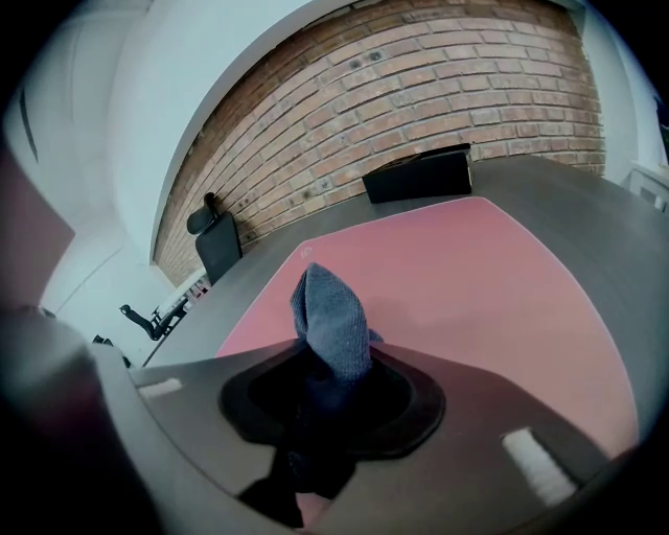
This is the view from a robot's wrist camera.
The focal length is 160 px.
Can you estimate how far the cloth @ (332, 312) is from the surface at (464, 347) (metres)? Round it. 0.09
